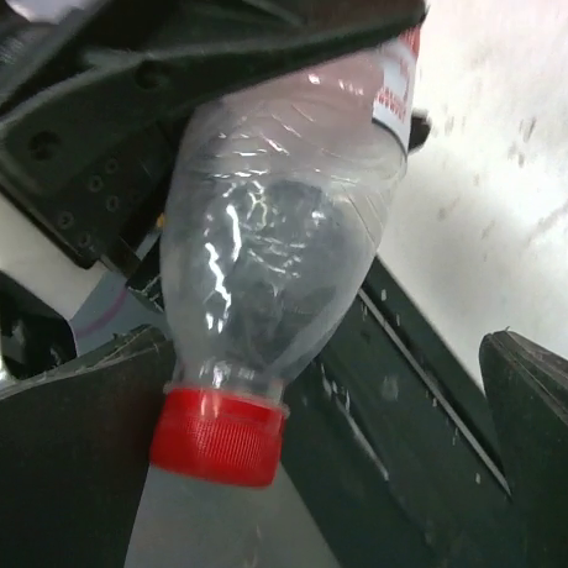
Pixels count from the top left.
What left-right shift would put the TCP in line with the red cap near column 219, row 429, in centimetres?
Left: 2.5 centimetres.
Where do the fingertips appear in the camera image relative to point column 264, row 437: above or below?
Above.
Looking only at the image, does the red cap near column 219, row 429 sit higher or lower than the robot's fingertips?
Lower.
